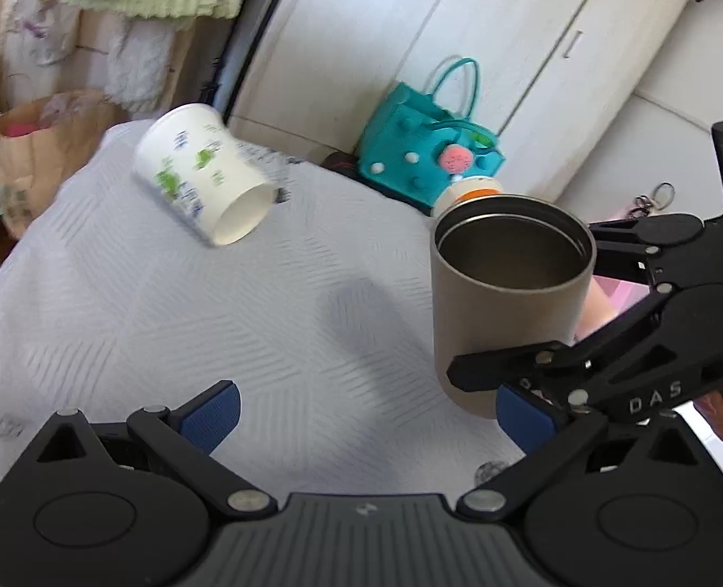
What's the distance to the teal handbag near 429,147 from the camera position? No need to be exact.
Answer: That's 81cm.
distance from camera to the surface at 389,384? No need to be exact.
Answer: The camera is 23cm from the surface at 389,384.
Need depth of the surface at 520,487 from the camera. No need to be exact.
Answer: Depth: 6cm.
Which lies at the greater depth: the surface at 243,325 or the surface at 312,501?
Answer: I'd go with the surface at 243,325.
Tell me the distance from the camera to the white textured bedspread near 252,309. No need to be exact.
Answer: That's 23cm.
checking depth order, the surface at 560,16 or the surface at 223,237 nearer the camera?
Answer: It looks like the surface at 223,237 is nearer.
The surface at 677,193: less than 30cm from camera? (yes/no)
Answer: no
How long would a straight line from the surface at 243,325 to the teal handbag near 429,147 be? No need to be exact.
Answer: About 72cm.
